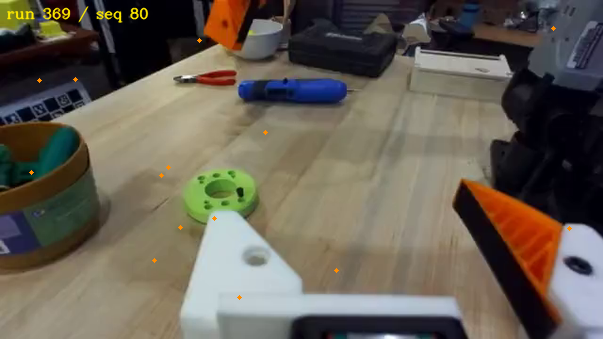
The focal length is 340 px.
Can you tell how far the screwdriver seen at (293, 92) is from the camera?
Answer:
Estimated at 64.1 centimetres.
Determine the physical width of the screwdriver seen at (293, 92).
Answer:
It measures about 4.3 centimetres.
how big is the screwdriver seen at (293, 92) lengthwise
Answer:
That's around 20.6 centimetres.
